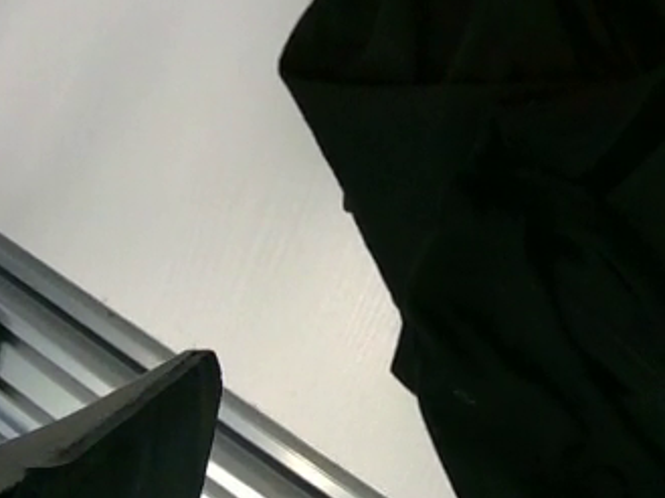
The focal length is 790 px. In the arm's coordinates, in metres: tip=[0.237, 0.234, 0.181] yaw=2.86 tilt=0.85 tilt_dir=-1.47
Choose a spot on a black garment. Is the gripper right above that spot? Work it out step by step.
Black garment: pixel (605, 179)
Spot straight below the gripper: (589, 292)
Gap right in the image: about 0.004 m
Gap up in the image: about 0.038 m
Image right, in the arm's axes = (cos(yaw), sin(yaw)) = (cos(2.86), sin(2.86)) = (-0.961, 0.278)
Image up, in the arm's axes = (-sin(yaw), cos(yaw)) = (-0.278, -0.961)
Move = gap right * image right + gap up * image up = 0.004 * (-0.961, 0.278) + 0.038 * (-0.278, -0.961) = (-0.014, -0.035) m
New position = tip + move = (0.237, 0.234) + (-0.014, -0.035) = (0.223, 0.199) m
Distance to move = sqrt((-0.014)^2 + (-0.035)^2) = 0.038 m
Lined up (within 0.02 m)? 0.038 >= 0.02, so no
